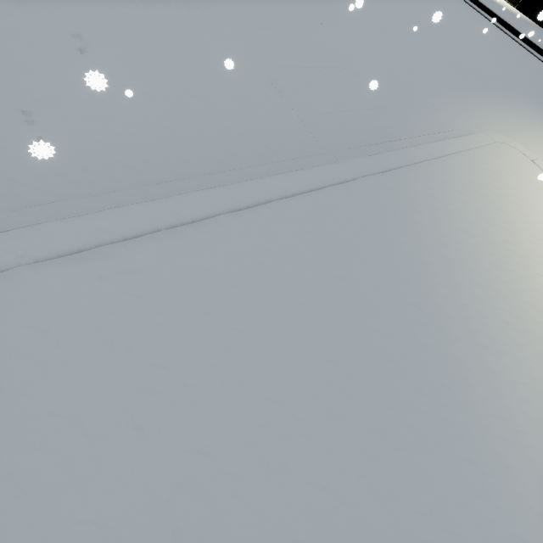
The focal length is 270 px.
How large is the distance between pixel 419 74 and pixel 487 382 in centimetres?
807

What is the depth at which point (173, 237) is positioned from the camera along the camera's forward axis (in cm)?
259

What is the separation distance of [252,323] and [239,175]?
2015 mm

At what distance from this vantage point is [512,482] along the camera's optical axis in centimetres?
242

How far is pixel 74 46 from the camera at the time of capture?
3.83 m

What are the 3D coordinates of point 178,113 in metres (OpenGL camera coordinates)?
(-1.30, 2.22, -3.81)

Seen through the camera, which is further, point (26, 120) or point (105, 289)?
point (26, 120)

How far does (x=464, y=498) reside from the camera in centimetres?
223

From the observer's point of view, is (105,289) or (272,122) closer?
(105,289)

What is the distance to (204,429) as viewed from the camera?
1941 millimetres

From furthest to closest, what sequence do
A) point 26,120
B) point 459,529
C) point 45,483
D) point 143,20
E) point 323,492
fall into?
point 143,20, point 26,120, point 459,529, point 323,492, point 45,483

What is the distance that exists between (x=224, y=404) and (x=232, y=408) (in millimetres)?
67

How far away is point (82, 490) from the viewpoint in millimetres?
1620

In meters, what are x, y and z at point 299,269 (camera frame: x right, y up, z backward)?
(0.29, 0.02, -2.83)

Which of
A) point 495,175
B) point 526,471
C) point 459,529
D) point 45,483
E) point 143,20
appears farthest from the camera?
point 495,175

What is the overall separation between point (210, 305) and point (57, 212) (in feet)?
5.66

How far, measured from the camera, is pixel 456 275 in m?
3.51

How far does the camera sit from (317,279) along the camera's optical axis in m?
2.85

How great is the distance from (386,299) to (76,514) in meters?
2.98

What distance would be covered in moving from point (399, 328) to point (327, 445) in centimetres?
139

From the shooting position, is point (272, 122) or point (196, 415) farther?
point (272, 122)

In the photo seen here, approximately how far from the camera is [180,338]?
2180mm

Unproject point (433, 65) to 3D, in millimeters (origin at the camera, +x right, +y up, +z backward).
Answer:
(4787, 6062, -8000)
